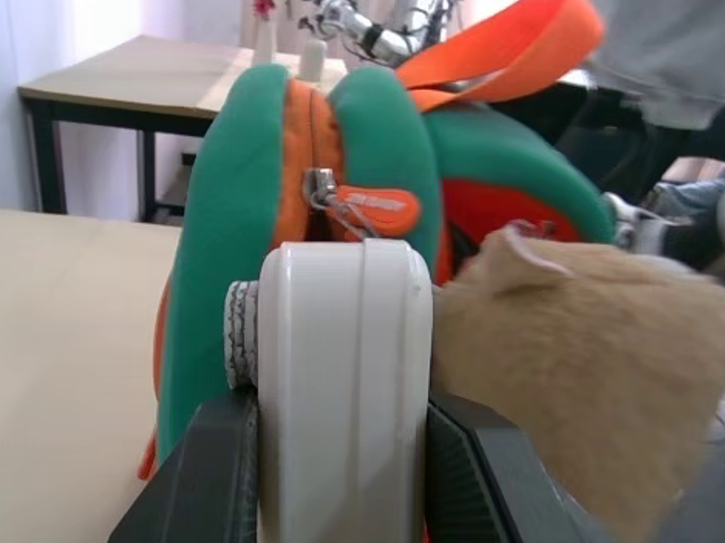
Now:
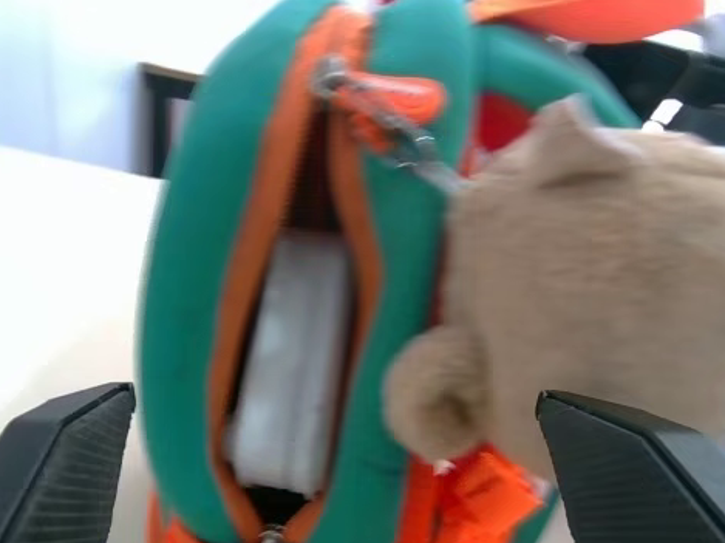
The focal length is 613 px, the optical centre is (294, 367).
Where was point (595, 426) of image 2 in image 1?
on the gripper
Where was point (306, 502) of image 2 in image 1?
moved
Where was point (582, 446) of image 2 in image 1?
on the gripper
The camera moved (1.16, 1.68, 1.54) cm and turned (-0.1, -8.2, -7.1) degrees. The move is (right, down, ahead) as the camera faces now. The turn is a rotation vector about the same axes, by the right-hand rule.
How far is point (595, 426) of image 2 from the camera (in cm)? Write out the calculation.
Match in image 1: it moves with the camera, so can't triangulate
Depth by eye ≈ 8.5 cm
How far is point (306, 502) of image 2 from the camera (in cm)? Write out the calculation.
Match in image 1: it moved, so can't triangulate
Depth by eye ≈ 16.1 cm
